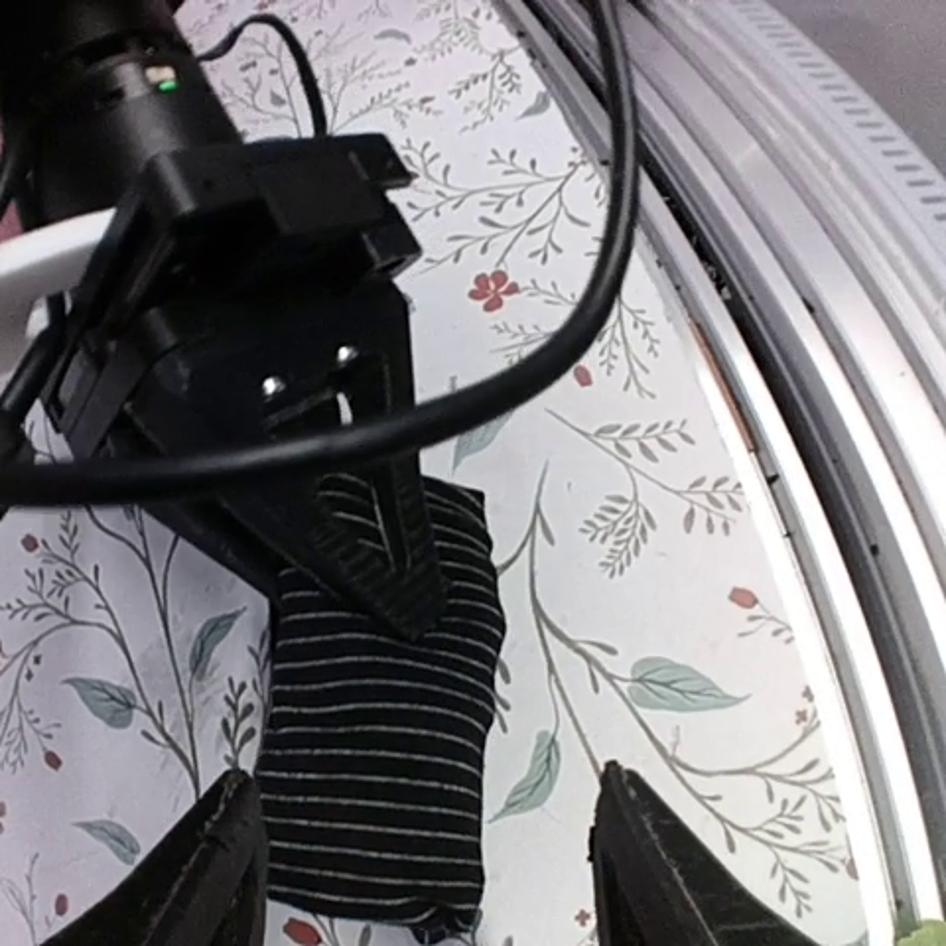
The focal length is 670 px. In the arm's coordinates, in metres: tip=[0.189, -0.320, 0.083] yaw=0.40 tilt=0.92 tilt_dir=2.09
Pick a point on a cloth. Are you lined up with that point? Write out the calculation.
Cloth: pixel (369, 763)
Going straight down, the gripper lands at: (467, 794)
Error right in the image: about -0.020 m
Error up in the image: about 0.006 m
Image right, in the arm's axes = (cos(yaw), sin(yaw)) = (cos(0.40), sin(0.40)) = (0.921, 0.389)
Image up, in the arm's axes = (-sin(yaw), cos(yaw)) = (-0.389, 0.921)
Move = error right * image right + error up * image up = -0.020 * (0.921, 0.389) + 0.006 * (-0.389, 0.921) = (-0.021, -0.002) m
New position = tip + move = (0.189, -0.320) + (-0.021, -0.002) = (0.168, -0.322) m
Length of the move = sqrt((-0.021)^2 + (-0.002)^2) = 0.021 m
Lined up (within 0.02 m)? 0.021 >= 0.02, so no
